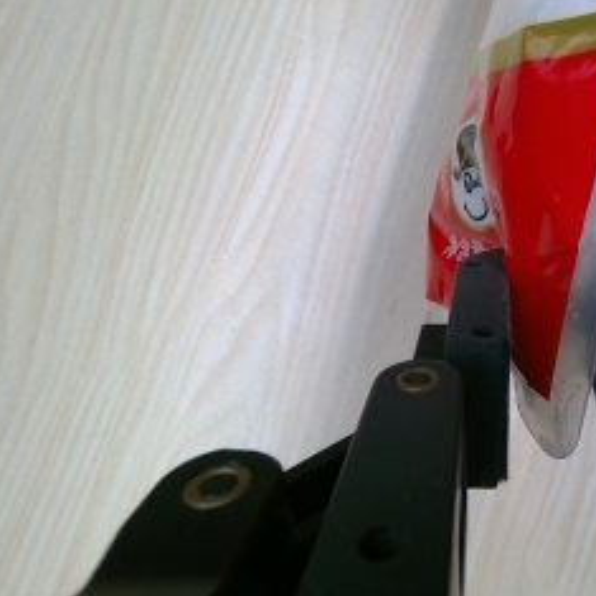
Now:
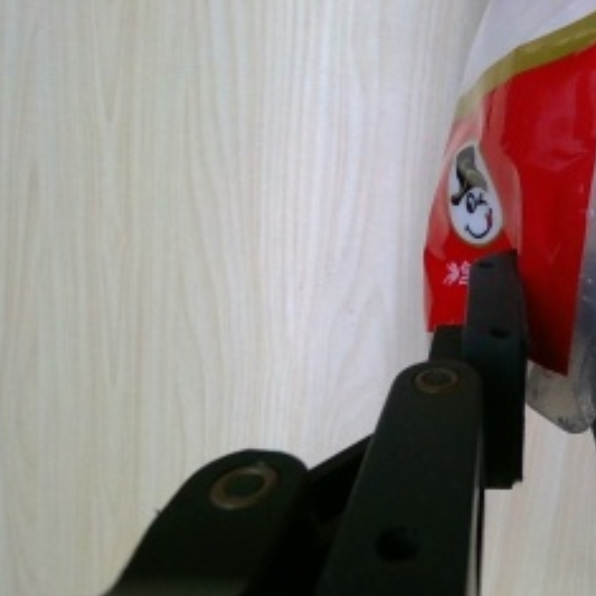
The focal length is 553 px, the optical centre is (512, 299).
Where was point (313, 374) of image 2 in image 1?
[160, 388]
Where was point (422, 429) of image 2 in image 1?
on the gripper
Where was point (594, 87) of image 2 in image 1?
moved
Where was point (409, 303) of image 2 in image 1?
[314, 311]
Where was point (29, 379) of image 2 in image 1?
out of view
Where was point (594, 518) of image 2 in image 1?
out of view
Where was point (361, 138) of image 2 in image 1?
[300, 109]
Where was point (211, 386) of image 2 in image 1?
[5, 388]
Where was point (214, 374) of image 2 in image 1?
[15, 371]
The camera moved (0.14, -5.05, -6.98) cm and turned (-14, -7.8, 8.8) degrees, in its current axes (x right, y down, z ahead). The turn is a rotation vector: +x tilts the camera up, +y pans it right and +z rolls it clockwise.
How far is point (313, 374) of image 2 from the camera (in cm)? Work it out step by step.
In image 1: (160, 388)
Lens distortion: small
With the camera's turn undone = (160, 388) rotated by (14, 7.8, -8.8) degrees = (269, 294)
Shift in y = 294 - 374 = -80 px
Pixels from centre = 294 - 299 = -5 px
Depth = (focal length * move down - pixels from centre * move ahead) / shift = (553 * (-5.05) - (-5) * (-6.98)) / (-80) = (-2792.65 - 34.9) / (-80) = -2827.55 / (-80) = 35.3 cm
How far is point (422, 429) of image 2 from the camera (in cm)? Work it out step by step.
In image 1: it moves with the camera, so can't triangulate
Depth: about 6.7 cm
